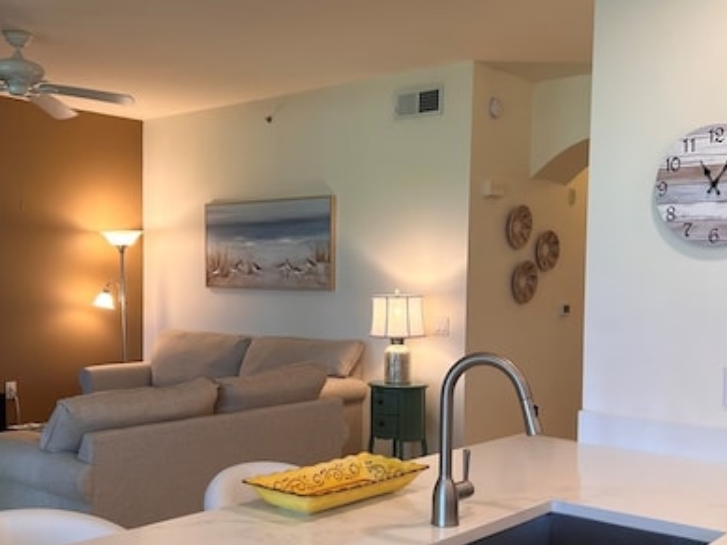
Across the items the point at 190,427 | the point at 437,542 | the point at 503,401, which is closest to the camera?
the point at 437,542

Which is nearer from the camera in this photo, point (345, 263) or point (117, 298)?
point (345, 263)

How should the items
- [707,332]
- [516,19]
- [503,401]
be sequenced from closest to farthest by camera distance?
[707,332]
[516,19]
[503,401]

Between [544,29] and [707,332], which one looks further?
[544,29]

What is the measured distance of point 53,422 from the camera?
344 cm

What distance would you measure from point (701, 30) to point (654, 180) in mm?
404

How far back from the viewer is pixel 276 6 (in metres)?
4.26

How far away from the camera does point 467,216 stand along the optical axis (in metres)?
5.40

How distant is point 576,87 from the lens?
5770 millimetres

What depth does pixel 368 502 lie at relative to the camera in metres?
1.74

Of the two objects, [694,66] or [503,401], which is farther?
[503,401]

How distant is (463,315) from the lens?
5.36 metres

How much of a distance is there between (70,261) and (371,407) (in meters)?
2.92

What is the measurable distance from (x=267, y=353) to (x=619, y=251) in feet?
12.5

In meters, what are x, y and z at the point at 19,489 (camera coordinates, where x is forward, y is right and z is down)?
(3.59, -1.50, 0.95)

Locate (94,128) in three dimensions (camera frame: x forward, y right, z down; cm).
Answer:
(693, -221, -118)

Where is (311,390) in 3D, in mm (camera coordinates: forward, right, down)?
(4404, -271, 619)

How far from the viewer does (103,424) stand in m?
3.41

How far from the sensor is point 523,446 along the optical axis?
2.42 metres

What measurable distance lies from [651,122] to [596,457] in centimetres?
94

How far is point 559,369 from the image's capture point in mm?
6237

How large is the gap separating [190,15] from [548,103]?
2597mm

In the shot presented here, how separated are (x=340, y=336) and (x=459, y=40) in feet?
7.15
